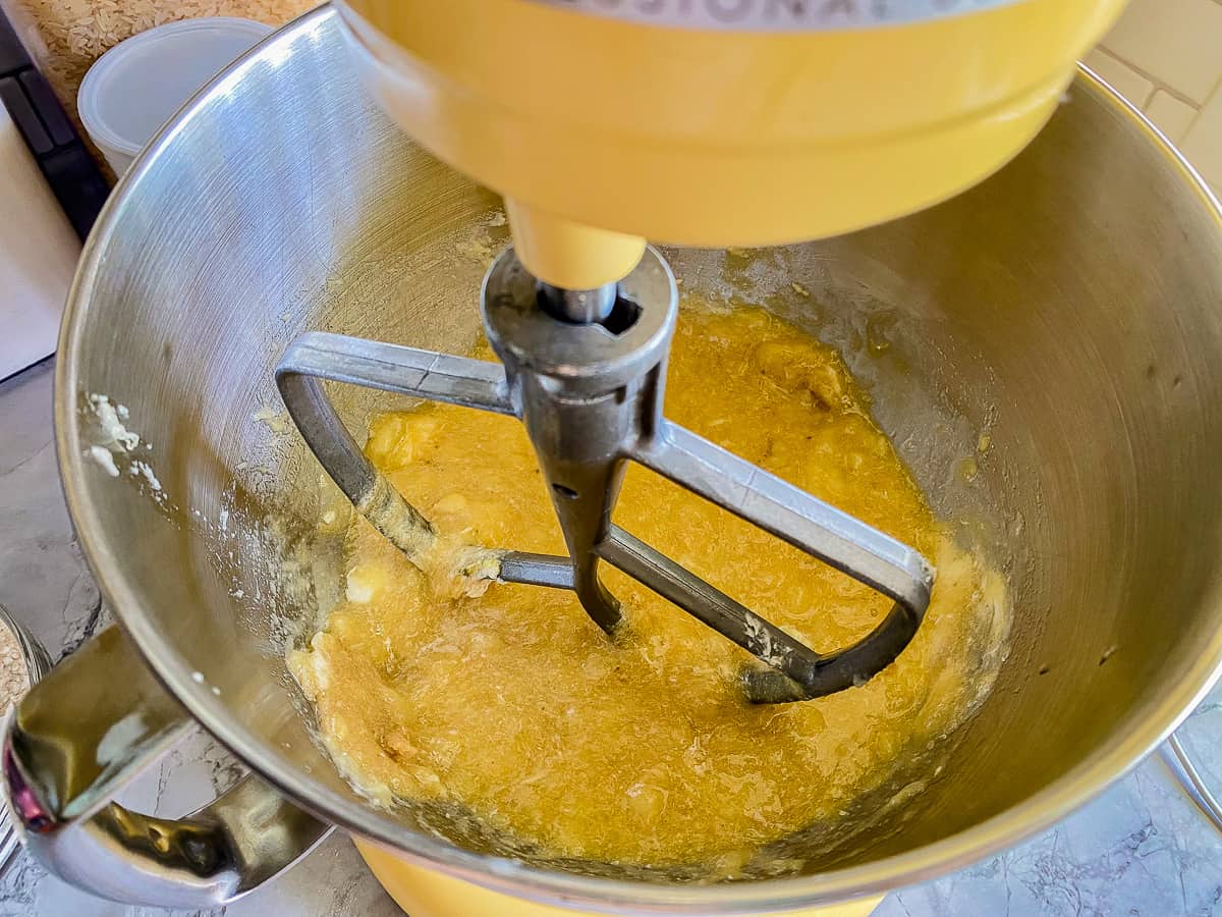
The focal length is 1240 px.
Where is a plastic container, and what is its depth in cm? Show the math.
Pixel: (155, 79)
Endpoints: (90, 130), (240, 18)
Apparent size = sqrt((240 - 90)^2 + (130 - 18)^2) = 187 px
Physical size: about 9.5 cm
Distance from the camera = focal length * physical size / apparent size = 1240 * 9.5 / 187 = 63.0 cm
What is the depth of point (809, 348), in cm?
60.9
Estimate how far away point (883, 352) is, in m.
0.579
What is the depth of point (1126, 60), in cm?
65.9
